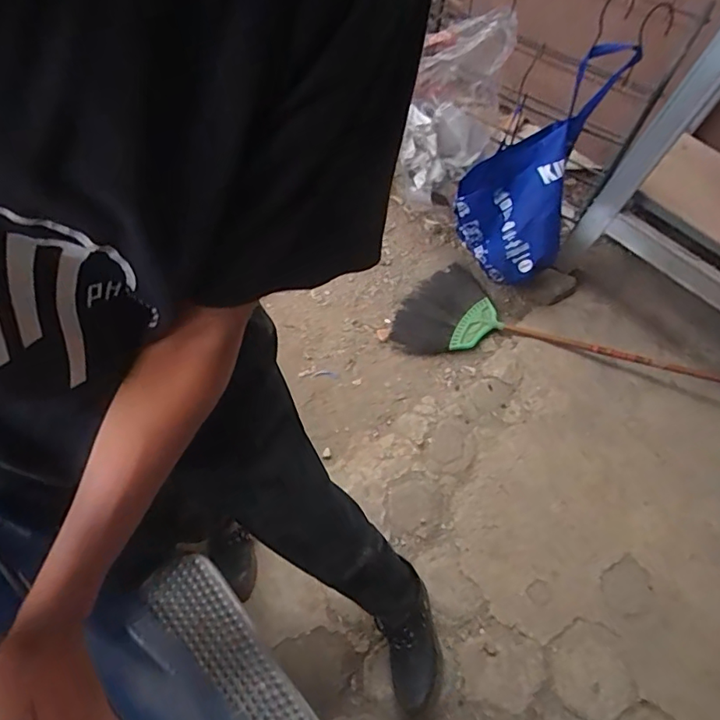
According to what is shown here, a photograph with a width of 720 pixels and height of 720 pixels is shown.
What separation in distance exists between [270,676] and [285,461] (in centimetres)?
54.1

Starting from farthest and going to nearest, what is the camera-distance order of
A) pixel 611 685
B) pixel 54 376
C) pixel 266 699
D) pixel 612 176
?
pixel 612 176 → pixel 611 685 → pixel 266 699 → pixel 54 376

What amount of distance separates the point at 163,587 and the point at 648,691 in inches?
40.87

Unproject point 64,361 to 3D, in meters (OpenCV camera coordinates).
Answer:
(-0.201, 0.001, 0.355)

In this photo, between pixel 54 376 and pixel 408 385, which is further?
pixel 408 385

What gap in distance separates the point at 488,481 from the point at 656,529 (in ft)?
1.381

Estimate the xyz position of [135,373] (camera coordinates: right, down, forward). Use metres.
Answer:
(-0.162, 0.010, 0.377)

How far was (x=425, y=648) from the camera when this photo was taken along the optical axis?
1034 millimetres

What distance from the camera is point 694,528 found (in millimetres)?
1327

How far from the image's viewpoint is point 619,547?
127.6 centimetres

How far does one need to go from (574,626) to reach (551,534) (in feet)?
0.669

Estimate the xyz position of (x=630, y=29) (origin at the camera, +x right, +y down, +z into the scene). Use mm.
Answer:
(592, -723, 1145)

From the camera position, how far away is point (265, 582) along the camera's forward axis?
1.192 meters

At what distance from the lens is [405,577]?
3.425 ft

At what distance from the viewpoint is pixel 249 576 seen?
119.8 cm

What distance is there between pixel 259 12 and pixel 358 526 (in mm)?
745

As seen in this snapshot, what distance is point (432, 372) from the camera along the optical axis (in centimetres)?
153.9

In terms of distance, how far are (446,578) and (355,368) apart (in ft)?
2.066

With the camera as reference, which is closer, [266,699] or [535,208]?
[266,699]

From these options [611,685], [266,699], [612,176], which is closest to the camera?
[266,699]

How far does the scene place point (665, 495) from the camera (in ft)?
4.483

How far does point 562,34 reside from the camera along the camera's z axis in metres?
1.284

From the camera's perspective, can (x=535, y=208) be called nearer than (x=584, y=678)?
No
